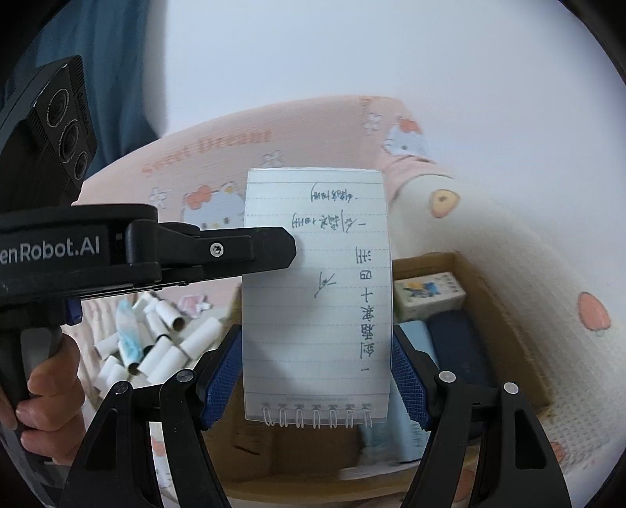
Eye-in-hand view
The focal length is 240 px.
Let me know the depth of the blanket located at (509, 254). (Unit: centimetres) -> roughly 20.3 cm
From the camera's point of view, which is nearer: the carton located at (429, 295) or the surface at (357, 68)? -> the carton located at (429, 295)
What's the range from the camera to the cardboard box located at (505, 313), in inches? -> roughly 7.5 in
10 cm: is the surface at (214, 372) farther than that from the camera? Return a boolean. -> false
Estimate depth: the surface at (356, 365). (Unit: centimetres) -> roughly 10.8 cm
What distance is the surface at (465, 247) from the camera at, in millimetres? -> roughly 268 mm
